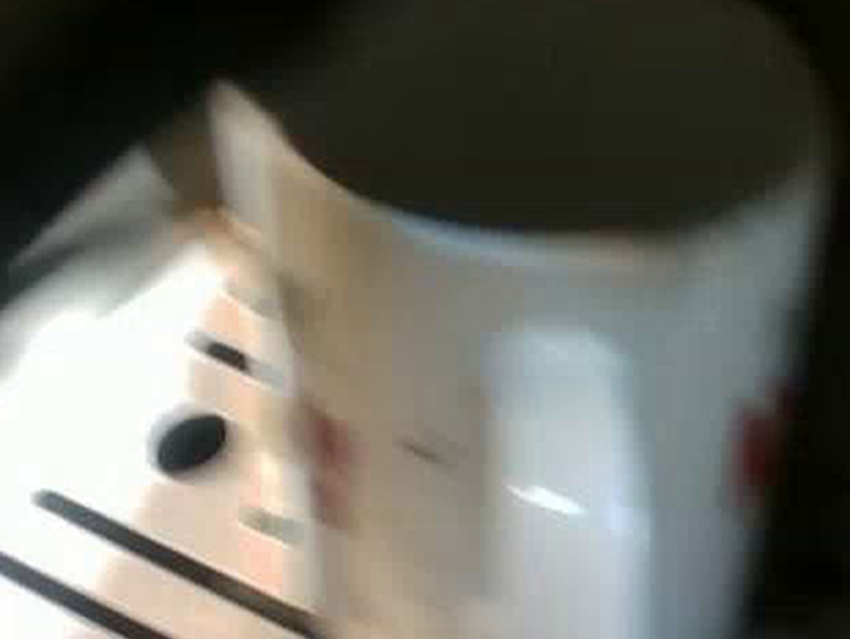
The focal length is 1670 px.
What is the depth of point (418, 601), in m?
0.260
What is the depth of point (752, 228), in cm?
21.5
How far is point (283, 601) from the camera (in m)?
0.291
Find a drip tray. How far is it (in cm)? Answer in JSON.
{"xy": [80, 585], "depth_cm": 28.7}
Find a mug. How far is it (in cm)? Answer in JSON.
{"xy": [538, 187], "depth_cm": 21.7}
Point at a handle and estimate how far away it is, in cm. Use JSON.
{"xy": [568, 516], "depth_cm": 21.0}
